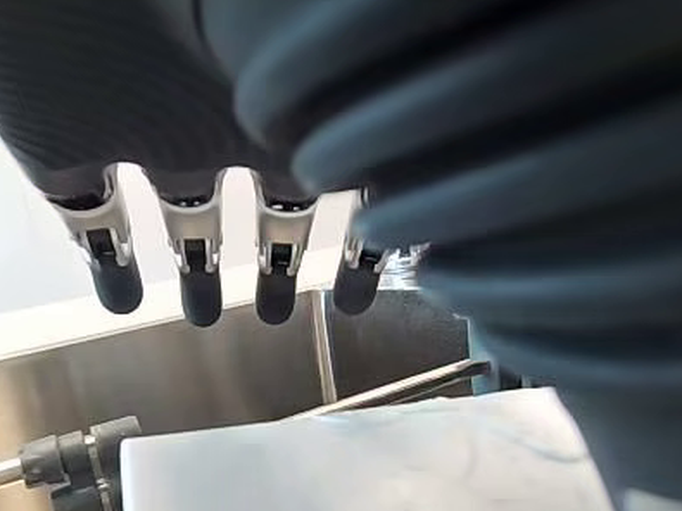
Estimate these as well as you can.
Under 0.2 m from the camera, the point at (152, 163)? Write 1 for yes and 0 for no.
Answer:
1
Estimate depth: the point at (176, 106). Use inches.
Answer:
3.0 in
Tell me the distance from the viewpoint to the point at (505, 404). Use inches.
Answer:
4.4 in
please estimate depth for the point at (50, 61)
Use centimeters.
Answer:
6.8 cm
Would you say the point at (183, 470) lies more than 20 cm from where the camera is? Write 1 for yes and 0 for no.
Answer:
0
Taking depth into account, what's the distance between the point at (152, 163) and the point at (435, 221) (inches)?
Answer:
2.0 in
